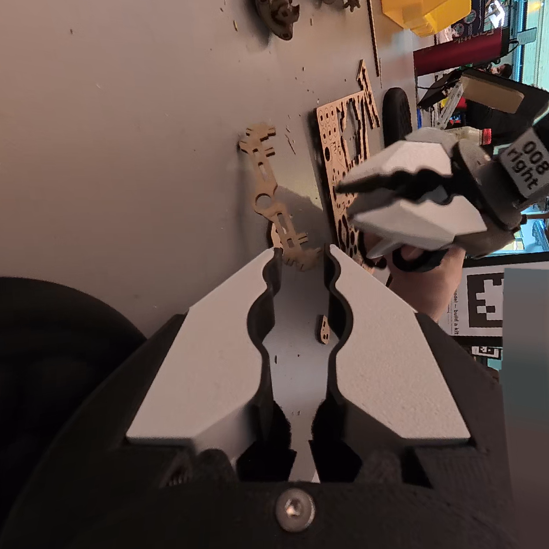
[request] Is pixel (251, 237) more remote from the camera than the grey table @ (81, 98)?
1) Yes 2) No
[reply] 1
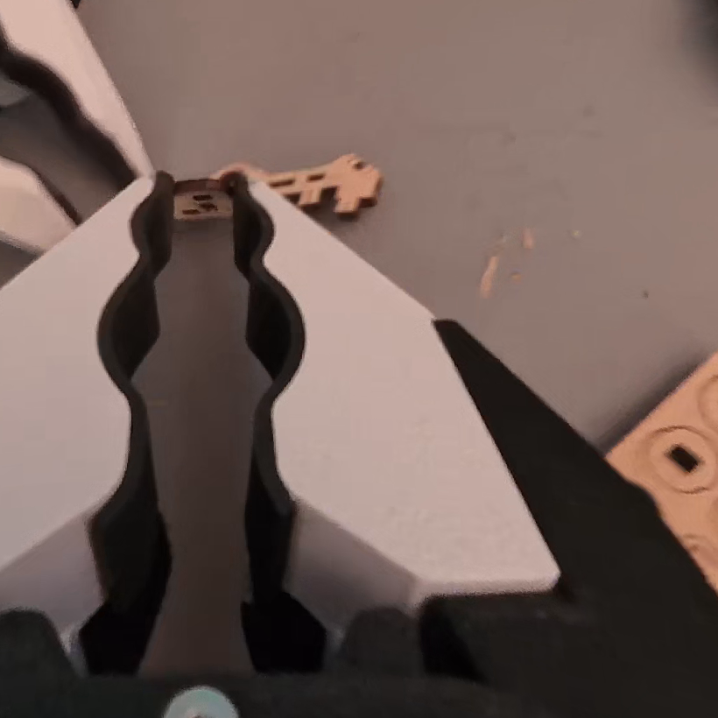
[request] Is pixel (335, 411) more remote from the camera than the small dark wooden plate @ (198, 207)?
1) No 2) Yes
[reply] 1
